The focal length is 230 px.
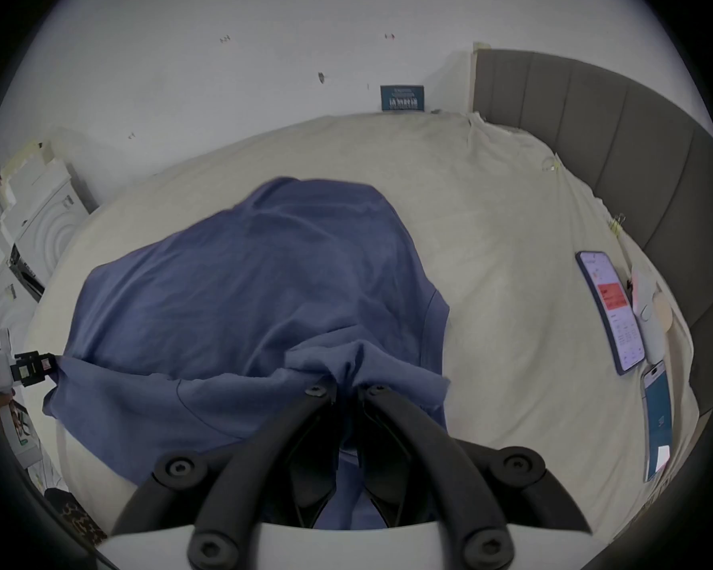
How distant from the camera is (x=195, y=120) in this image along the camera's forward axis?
633 mm

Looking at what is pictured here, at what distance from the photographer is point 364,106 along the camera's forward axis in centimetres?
71.4

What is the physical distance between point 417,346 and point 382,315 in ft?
0.127

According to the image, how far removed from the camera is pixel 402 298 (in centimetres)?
19.6

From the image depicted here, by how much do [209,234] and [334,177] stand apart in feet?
0.708

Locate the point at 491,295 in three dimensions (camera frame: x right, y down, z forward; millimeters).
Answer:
(128, 11, 191)

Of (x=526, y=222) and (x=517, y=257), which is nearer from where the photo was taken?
(x=517, y=257)

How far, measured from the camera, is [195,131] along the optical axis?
669 millimetres

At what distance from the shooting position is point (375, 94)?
67.5cm

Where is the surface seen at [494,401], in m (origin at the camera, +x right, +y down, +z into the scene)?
(0.106, 0.091, 0.140)

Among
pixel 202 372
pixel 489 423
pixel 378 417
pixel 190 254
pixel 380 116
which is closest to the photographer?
pixel 378 417

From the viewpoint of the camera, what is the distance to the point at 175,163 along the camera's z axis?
0.753m

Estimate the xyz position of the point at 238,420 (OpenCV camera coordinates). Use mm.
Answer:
(-88, 103, 138)

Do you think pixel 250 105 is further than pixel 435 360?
Yes

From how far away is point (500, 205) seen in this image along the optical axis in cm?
26.2

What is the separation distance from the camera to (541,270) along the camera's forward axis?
0.196 m

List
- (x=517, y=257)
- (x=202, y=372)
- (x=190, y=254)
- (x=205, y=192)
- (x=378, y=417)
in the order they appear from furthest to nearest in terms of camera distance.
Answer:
1. (x=205, y=192)
2. (x=190, y=254)
3. (x=517, y=257)
4. (x=202, y=372)
5. (x=378, y=417)

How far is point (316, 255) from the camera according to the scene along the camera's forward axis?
0.732 ft

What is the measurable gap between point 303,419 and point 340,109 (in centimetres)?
98.2

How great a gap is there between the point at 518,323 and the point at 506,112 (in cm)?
68.1

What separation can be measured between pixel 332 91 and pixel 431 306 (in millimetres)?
906

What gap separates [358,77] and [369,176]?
67.2 cm

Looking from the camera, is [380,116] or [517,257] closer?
[517,257]
